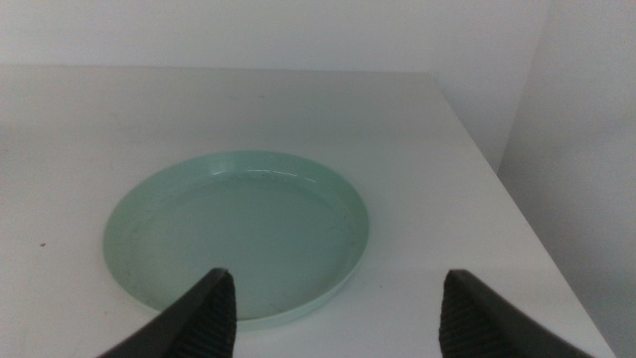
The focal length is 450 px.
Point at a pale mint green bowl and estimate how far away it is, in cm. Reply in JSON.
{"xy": [256, 213], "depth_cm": 36.0}
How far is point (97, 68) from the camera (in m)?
0.61
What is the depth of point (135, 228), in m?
0.34
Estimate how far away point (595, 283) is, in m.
0.48
